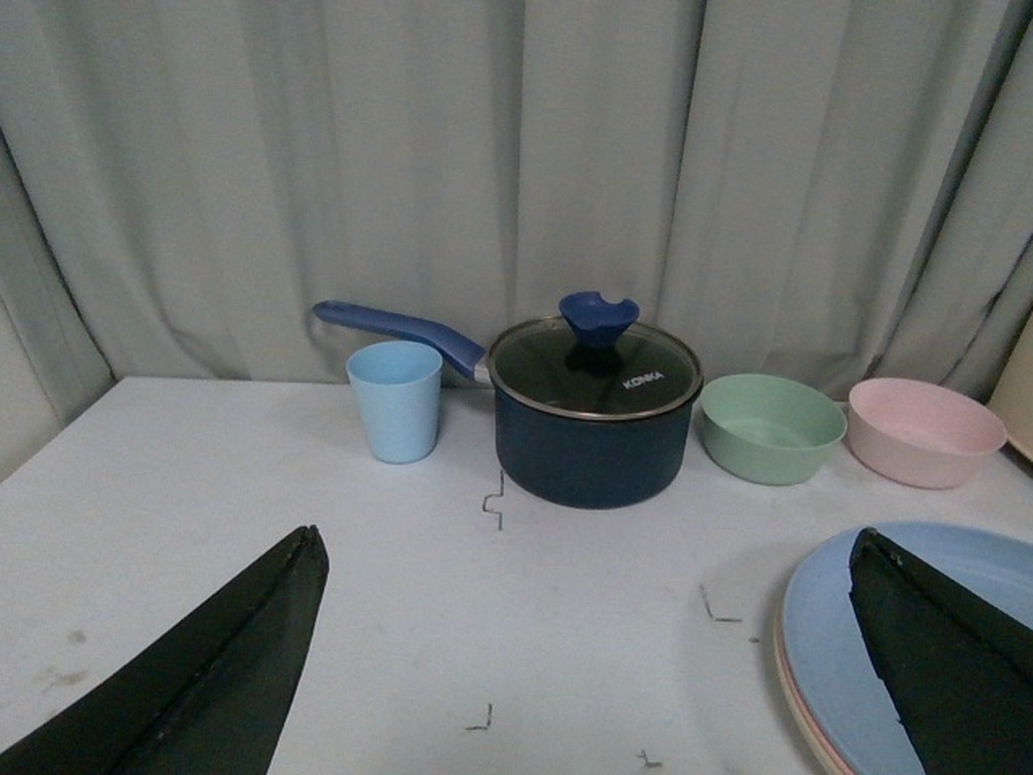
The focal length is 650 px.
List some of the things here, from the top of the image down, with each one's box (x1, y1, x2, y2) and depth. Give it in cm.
- gray curtain: [0, 0, 1033, 397]; 52.5 cm
- light blue cup: [345, 341, 442, 463]; 49.0 cm
- green bowl: [699, 375, 847, 484]; 59.4 cm
- pink bowl: [847, 378, 1007, 489]; 59.7 cm
- dark blue pot: [496, 389, 694, 509]; 47.5 cm

